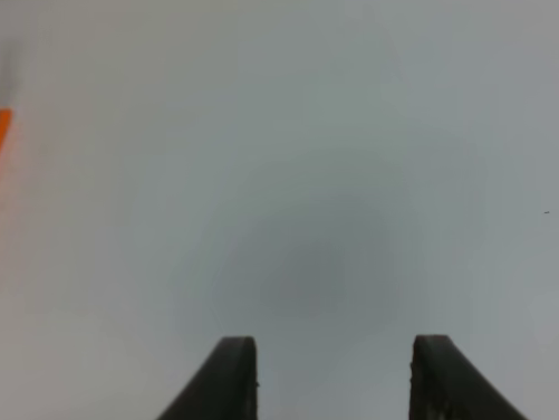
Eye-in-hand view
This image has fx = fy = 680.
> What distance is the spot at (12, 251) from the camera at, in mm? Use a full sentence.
Along the camera's viewing axis, the spot at (12, 251) is 486mm out.
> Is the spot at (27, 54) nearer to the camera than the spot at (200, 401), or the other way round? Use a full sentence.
Looking at the spot at (200, 401) and the spot at (27, 54), the camera sits closer to the spot at (200, 401).
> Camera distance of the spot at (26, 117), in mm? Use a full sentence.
The distance between the lens and the spot at (26, 117) is 576mm.
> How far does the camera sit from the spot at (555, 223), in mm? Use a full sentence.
Relative to the camera, the spot at (555, 223) sits at a depth of 460mm.
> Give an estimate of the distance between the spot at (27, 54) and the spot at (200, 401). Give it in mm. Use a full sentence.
In the real scene, the spot at (27, 54) and the spot at (200, 401) are separated by 603mm, point to point.
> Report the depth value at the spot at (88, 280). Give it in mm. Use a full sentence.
The camera depth at the spot at (88, 280) is 464mm.
